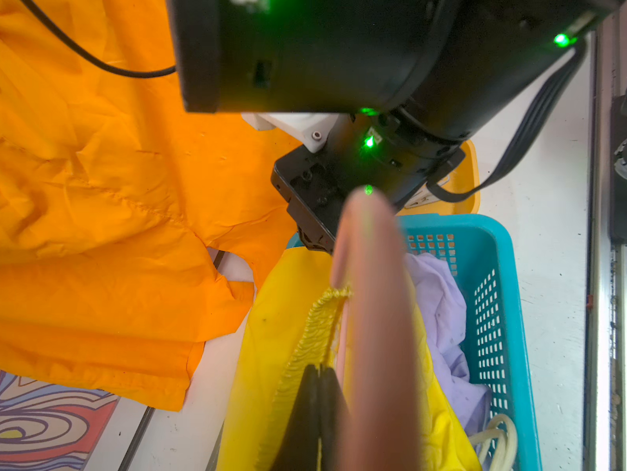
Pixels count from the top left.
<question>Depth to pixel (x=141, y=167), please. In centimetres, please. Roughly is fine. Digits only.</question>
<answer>28</answer>
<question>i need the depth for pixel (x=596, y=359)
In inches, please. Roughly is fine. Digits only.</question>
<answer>10</answer>
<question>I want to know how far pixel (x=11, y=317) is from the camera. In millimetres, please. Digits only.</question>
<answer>302</answer>
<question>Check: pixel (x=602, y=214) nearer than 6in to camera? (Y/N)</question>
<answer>N</answer>
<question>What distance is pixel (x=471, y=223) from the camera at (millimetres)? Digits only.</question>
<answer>269</answer>
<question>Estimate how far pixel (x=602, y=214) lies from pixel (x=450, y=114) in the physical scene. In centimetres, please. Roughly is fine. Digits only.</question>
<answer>35</answer>
